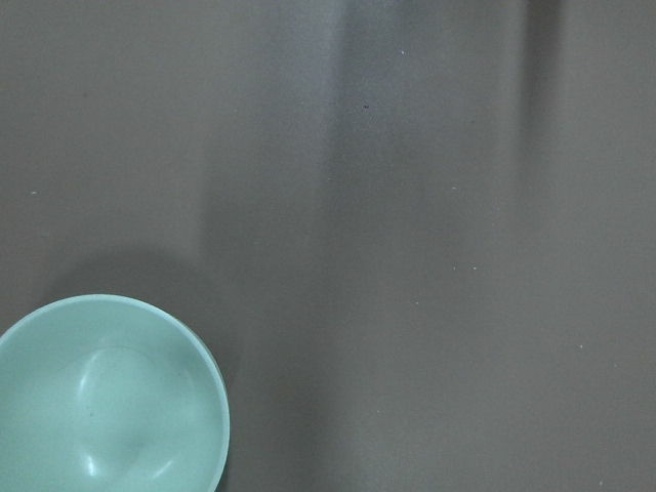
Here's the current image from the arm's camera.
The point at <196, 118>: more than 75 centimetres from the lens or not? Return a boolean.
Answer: false
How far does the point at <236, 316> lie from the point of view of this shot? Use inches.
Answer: 11.7 inches
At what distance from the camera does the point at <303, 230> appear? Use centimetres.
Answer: 30.3 centimetres
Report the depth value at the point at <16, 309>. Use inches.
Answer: 11.7 inches
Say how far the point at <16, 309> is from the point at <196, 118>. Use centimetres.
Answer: 16.6 centimetres
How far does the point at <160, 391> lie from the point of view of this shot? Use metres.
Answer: 0.291 metres
